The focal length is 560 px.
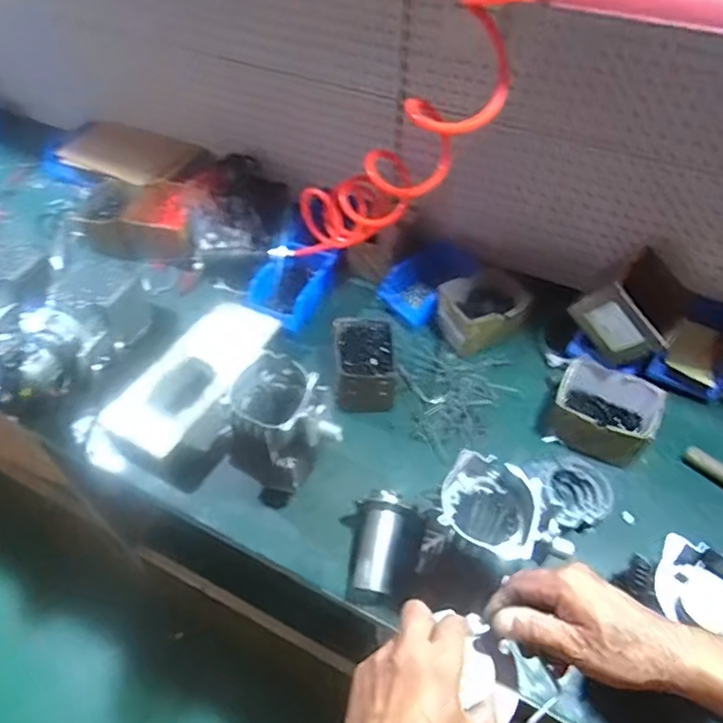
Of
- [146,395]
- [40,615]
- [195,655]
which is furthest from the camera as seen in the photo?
[40,615]

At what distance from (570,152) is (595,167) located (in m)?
0.05

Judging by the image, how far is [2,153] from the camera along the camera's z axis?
1476 millimetres

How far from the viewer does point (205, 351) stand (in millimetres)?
1001

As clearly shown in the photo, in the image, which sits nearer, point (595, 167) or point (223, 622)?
point (595, 167)

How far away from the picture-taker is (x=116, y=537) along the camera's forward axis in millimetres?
1396

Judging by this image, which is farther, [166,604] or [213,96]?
[166,604]

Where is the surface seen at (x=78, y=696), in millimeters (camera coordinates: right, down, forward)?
(-702, 831, 1396)

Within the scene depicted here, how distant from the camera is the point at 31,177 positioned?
140.4 cm

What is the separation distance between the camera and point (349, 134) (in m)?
1.15

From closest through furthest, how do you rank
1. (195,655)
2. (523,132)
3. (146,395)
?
(146,395) < (523,132) < (195,655)

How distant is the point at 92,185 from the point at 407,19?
0.83 m

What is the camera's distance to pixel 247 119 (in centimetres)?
123.2

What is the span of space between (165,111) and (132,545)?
41.99 inches

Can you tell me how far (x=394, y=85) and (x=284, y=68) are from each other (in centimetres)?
24.4

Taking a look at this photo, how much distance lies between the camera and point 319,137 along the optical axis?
1182mm

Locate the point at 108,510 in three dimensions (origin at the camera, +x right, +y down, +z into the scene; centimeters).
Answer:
(-62.1, 36.6, 138.3)

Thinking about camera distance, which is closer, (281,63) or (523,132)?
(523,132)

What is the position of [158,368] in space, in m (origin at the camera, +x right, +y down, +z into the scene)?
(-0.342, 0.011, 0.949)

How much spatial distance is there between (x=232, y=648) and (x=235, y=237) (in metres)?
0.97

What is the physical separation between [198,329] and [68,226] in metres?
0.53

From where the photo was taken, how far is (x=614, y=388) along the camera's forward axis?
3.080ft

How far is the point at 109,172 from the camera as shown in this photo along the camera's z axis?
4.260 feet
